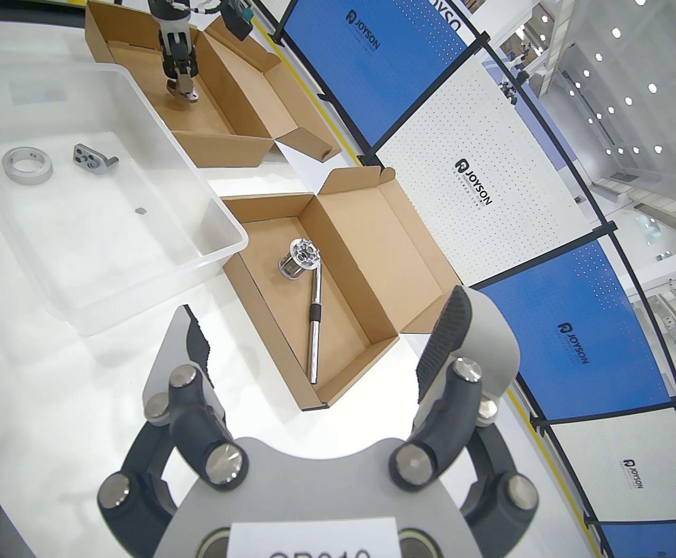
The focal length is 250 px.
(1) Along the viewing direction, how far away is the point at (316, 327)? Answer in a sentence.
Solution: The estimated depth of the point at (316, 327) from the camera is 408 millimeters.
(2) Depth estimate for the point at (374, 72), please. Answer in a sentence.
Solution: The point at (374, 72) has a depth from the camera of 1798 millimeters.
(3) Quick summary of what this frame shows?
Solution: A gripper's view of a white table with a translucent plastic tub holding a few metal parts and two open cardboard boxes, with blue and white JOYSON panels behind.
(4) How far is the point at (544, 58) to the point at (316, 327)? Answer in a sentence.
Solution: Taking depth into account, the point at (544, 58) and the point at (316, 327) are 5728 millimeters apart.
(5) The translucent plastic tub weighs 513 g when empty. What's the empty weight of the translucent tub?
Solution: The empty tub weighs 513 g.
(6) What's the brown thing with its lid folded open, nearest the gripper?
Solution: a cardboard box
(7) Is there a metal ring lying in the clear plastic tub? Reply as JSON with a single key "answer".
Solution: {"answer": "yes"}
(8) What's the depth to the point at (265, 199)? Answer in a sentence.
Solution: The range from the camera to the point at (265, 199) is 419 millimeters.
